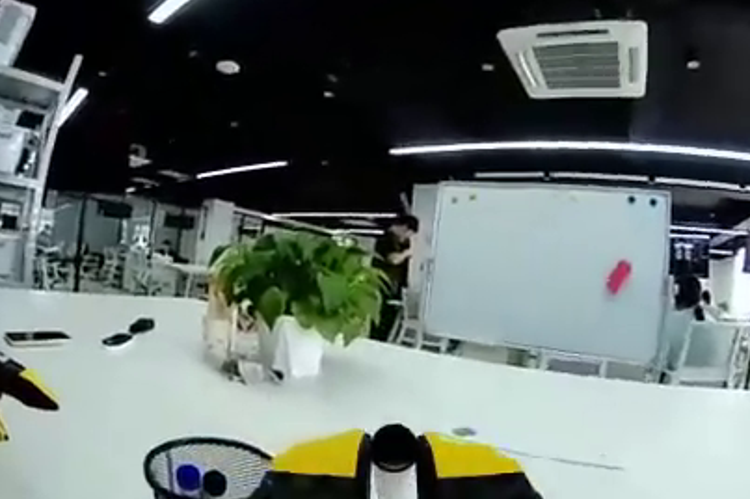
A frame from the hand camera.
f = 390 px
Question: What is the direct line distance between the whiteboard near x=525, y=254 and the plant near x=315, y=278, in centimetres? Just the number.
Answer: 89.8

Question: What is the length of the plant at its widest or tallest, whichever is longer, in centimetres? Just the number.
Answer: 37.9

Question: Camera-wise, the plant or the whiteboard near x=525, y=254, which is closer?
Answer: plant

